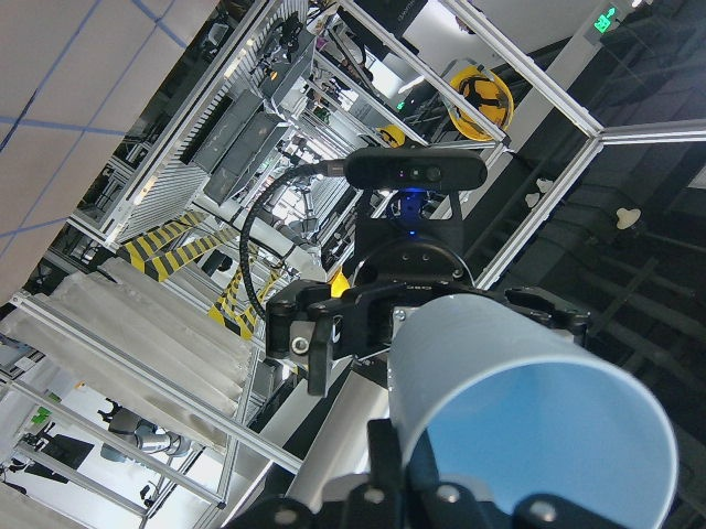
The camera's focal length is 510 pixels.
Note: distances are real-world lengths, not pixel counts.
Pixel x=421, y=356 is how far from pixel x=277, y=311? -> 9.0 centimetres
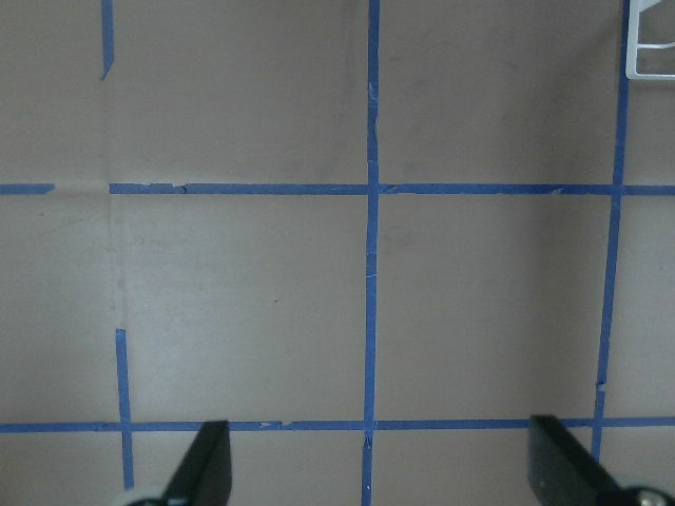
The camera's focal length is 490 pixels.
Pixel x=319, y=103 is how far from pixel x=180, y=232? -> 17.9 centimetres
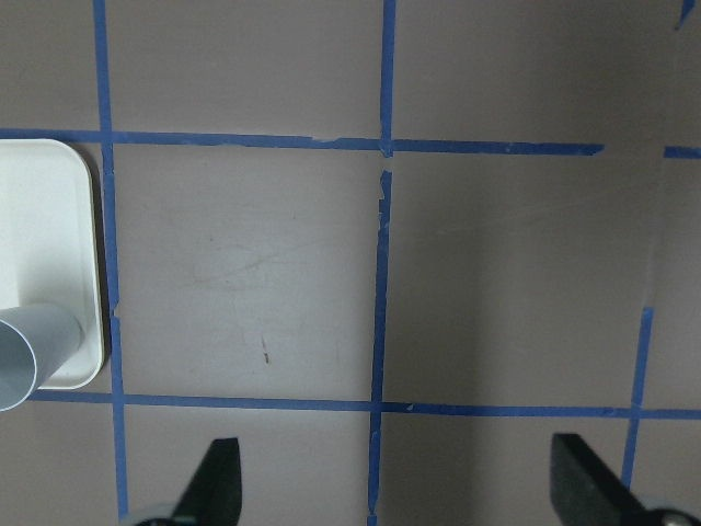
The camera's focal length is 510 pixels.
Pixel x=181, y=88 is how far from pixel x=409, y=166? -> 20.3 centimetres
